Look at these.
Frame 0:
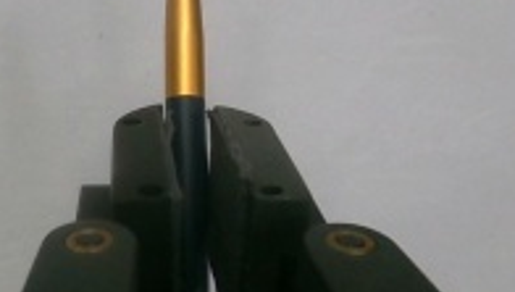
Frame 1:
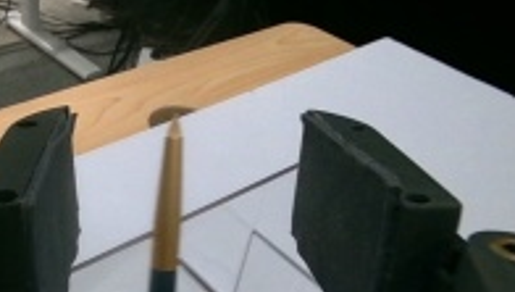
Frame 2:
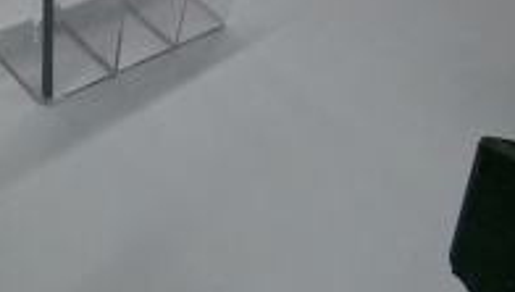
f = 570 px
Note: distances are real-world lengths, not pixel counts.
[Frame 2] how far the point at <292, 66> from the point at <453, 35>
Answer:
12.6cm.
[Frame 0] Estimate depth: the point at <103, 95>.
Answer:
15.0cm.
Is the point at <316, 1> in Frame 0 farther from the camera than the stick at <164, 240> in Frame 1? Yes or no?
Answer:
Yes.
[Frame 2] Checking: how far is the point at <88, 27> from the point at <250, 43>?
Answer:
11.4cm.
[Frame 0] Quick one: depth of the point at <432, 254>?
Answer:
15.9cm.
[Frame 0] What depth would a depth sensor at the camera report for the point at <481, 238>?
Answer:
16.5cm.
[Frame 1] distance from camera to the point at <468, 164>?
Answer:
42.1cm.
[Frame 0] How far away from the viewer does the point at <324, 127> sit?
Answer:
16.4cm.
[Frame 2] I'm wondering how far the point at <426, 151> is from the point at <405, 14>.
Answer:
12.5cm.
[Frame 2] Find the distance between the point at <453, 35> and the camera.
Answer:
40.1cm.
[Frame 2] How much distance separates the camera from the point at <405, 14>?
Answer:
40.3cm.
